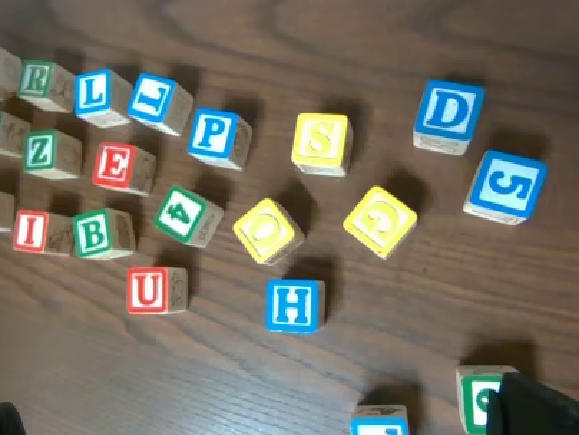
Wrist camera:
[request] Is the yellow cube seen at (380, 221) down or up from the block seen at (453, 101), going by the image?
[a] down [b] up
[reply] a
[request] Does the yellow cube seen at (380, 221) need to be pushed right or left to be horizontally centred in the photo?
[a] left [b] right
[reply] a
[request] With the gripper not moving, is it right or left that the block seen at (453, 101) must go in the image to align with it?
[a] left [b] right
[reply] a
